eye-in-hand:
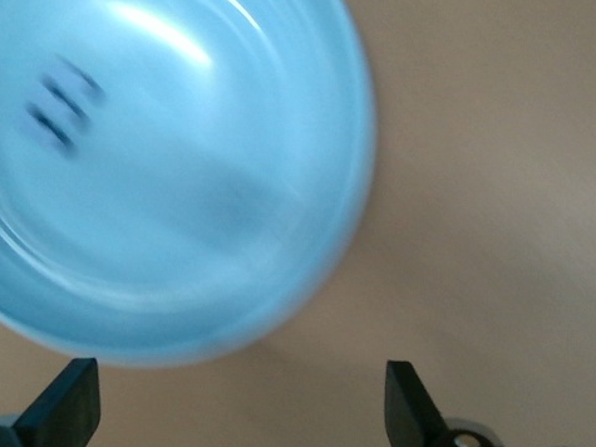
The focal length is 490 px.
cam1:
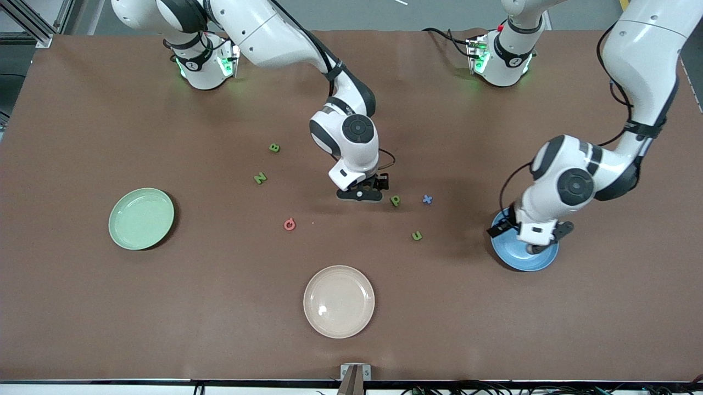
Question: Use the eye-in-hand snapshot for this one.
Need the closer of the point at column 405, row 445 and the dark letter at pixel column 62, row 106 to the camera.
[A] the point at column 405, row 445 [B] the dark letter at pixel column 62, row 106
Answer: A

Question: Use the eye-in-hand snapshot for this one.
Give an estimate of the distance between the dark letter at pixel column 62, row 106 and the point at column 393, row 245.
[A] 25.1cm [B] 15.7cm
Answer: B

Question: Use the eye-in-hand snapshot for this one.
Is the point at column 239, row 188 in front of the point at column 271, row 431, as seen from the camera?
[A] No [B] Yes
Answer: B

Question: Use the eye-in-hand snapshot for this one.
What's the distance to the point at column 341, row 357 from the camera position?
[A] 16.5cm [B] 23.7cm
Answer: B

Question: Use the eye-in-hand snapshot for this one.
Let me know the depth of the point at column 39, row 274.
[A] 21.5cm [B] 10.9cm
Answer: A

